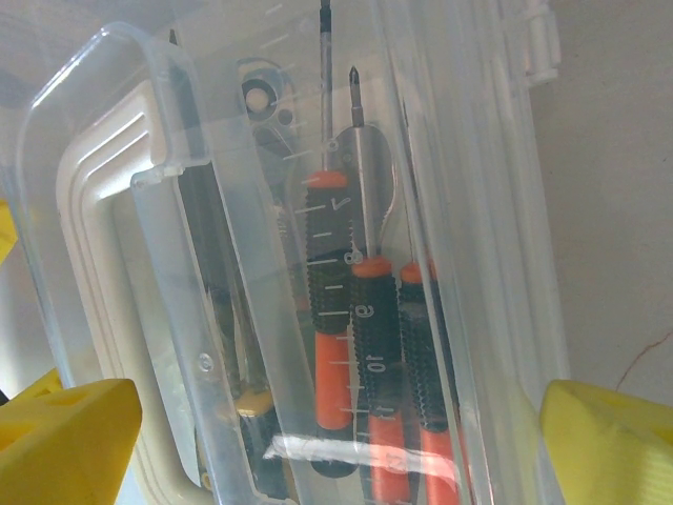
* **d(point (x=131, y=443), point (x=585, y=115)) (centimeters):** 18.1
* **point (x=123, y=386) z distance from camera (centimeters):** 8.9
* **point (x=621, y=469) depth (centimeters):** 7.0
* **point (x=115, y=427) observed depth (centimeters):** 8.6
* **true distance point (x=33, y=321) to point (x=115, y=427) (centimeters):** 38.1
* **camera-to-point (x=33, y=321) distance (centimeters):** 38.3
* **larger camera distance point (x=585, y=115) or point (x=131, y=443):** point (x=585, y=115)
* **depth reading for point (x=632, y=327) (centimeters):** 16.3
